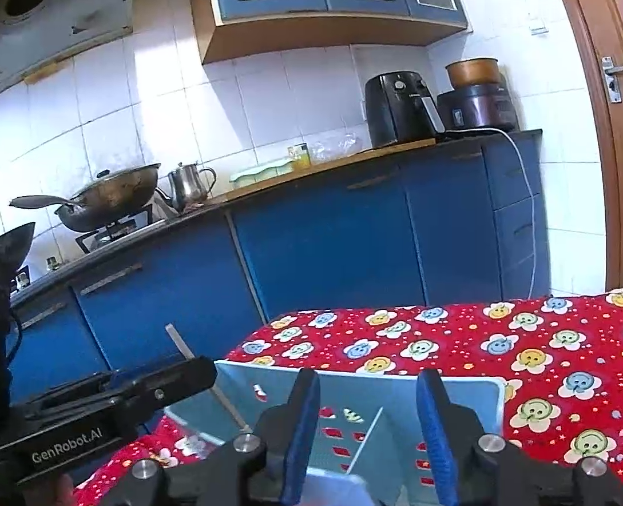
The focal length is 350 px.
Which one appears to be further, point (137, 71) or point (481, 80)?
point (481, 80)

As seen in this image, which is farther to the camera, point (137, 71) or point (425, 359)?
point (137, 71)

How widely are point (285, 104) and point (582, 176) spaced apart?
1.20 meters

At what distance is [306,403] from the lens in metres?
0.10

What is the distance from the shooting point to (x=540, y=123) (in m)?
1.15

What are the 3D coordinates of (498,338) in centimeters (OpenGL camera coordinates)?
(19.5, -8.8, -32.2)

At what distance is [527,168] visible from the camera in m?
1.17

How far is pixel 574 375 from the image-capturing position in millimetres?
226

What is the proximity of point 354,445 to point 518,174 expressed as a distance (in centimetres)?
128.3

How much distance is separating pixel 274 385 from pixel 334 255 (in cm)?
64.9

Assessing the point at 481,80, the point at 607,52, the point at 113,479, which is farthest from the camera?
the point at 481,80

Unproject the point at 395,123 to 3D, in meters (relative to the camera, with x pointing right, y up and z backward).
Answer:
(0.272, 0.449, -1.118)

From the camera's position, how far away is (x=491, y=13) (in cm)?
111.2

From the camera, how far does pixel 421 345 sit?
0.36 metres

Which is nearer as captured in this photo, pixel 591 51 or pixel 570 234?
pixel 591 51

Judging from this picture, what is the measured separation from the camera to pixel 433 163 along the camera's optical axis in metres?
0.96

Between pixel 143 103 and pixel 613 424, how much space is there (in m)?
1.39

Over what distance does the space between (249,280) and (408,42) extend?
1.37 m

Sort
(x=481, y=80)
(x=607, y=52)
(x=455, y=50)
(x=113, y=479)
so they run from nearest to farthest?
(x=113, y=479)
(x=607, y=52)
(x=481, y=80)
(x=455, y=50)

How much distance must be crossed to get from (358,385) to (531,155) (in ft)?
4.60

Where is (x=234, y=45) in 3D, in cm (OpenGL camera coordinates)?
(-29.2, 72.3, -105.2)

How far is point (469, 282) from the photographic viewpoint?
3.549 feet

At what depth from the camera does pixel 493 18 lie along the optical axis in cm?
111.6
